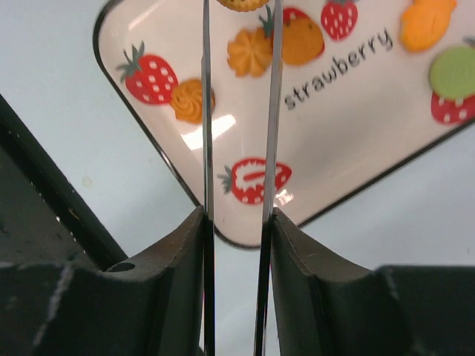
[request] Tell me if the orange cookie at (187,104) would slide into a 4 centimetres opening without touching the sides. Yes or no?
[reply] yes
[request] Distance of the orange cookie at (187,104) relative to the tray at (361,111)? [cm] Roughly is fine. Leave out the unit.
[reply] 16
